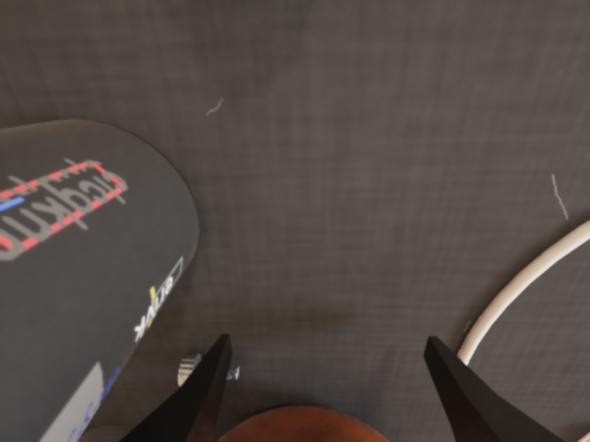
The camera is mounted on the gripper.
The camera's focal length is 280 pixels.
Does the spot at pixel (490, 85) appear deeper in the image than the bolt located at (193, 361)? Reply YES or NO.
Answer: NO
So how far away from us is the spot at pixel (91, 17) in this picture? Answer in a sentence.
Answer: I'd say 78 millimetres.
I'd like to know how much farther the spot at pixel (434, 302) is than the spot at pixel (21, 97) from where the camera is. Tell me briefly.
Answer: 33 millimetres, approximately.
camera distance: the spot at pixel (247, 66) less than the spot at pixel (531, 287)? Reply YES or NO.
Answer: YES
Could you tell me how far apart the spot at pixel (247, 66) and the bolt located at (193, 361) really are? Tell me briefly.
Answer: About 126 millimetres, straight-line.
Would you say the spot at pixel (298, 242) lies more than 46 millimetres from where the camera is? Reply YES or NO.
Answer: YES
Let me check the distance from the spot at pixel (298, 242) to the spot at pixel (434, 302). Tell me briefly.
Answer: Just about 66 millimetres.
